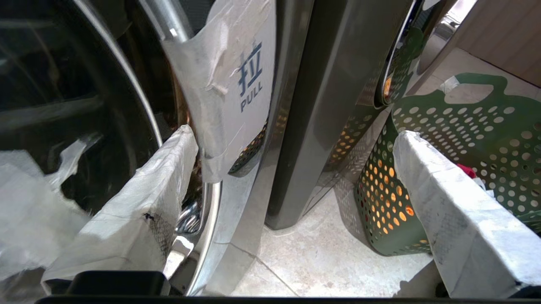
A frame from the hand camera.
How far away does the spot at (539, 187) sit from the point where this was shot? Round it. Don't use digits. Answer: Fifty-six centimetres.
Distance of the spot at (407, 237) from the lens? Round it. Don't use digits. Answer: Fifty-four centimetres.
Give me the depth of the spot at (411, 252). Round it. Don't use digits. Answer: Sixty-five centimetres.
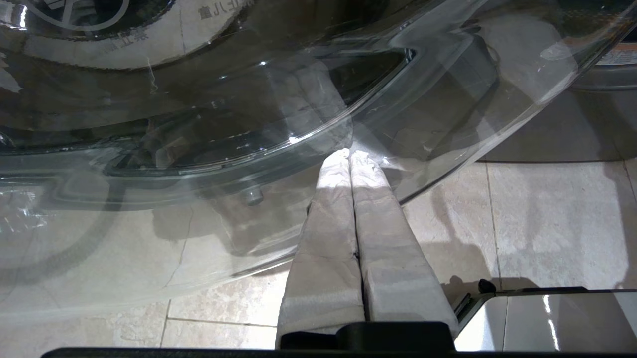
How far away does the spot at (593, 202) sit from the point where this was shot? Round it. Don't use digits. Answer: Seventy-three centimetres.
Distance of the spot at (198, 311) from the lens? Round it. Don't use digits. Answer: Sixty-four centimetres.
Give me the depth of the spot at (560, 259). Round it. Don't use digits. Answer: Sixty-nine centimetres.
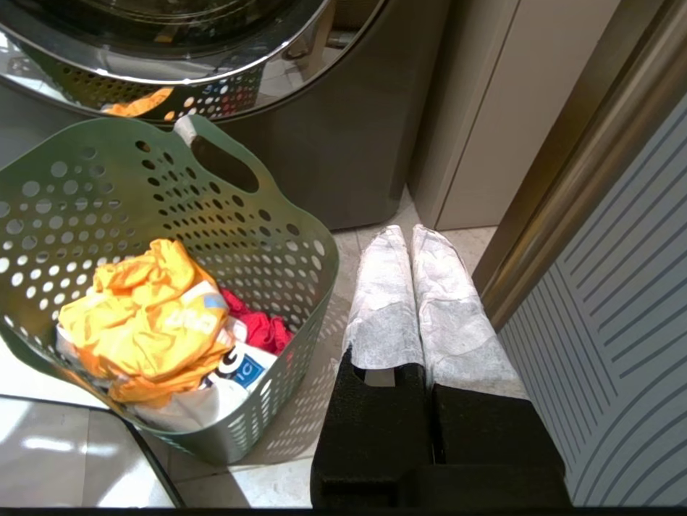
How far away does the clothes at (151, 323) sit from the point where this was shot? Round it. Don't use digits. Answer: Sixty-five centimetres.
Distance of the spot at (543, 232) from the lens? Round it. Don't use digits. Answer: Thirty-four centimetres.
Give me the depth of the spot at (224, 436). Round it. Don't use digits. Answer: Fifty centimetres.
